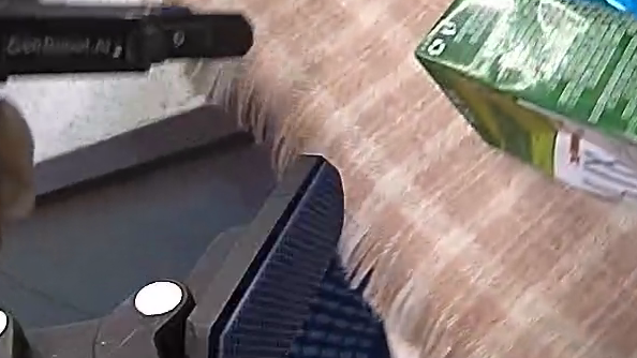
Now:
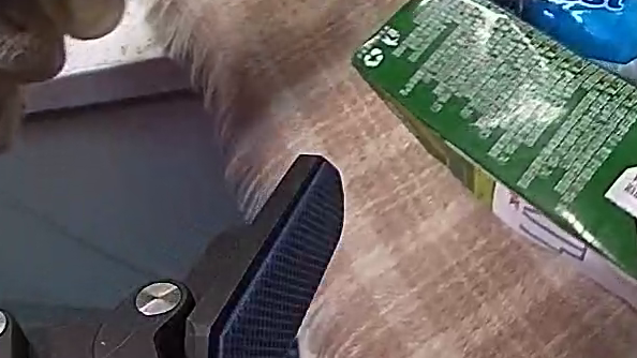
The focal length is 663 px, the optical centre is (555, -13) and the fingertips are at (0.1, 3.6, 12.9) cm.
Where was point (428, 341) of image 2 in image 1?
[520, 297]
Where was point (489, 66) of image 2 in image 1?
[542, 34]
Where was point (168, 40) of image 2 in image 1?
[209, 89]
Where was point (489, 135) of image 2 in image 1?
[556, 87]
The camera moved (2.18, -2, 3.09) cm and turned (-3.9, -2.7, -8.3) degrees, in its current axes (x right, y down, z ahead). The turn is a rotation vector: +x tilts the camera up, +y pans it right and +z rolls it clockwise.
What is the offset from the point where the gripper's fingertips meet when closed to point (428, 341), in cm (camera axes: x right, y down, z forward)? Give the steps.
Same point in image 1: (520, 297)
Lens distortion: too large to triangulate
Depth by eye ≈ 17.1 cm
Right of the camera ≈ -3.7 cm
Down from the camera ≈ 10.3 cm
Offset = (right, down, depth) - fingertips = (-3.7, 10.3, 17.1) - (0.1, 3.6, 12.9) = (-3.8, 6.7, 4.2) cm
Between the fingers? no
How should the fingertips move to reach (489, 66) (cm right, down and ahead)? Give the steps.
Same point in image 1: (542, 34)
Lens distortion: small
With the camera's turn undone = (542, 34) rotated by (3.9, 2.7, 8.3) degrees = (570, -11)
Disparity in x = 570 - 489 = 81 px
Pixels from centre = 570 - 555 = 15 px
Depth = (focal length · move right - pixels from centre · move ahead) / disparity = (663 · 2.18 - 15 · 3.09) / 81 = (1445.34 - 46.35) / 81 = 1398.99 / 81 = 17.3 cm
Right of the camera = (x - centre x) · depth / focal length = (489 - 555) · 17.3 / 663 = -1.7 cm
Down from the camera = (y - centre y) · depth / focal length = (66 - (-13)) · 17.3 / 663 = 2.1 cm
Offset = (right, down, depth) - fingertips = (-1.7, 2.1, 17.3) - (0.1, 3.6, 12.9) = (-1.8, -1.5, 4.4) cm
Between the fingers? no
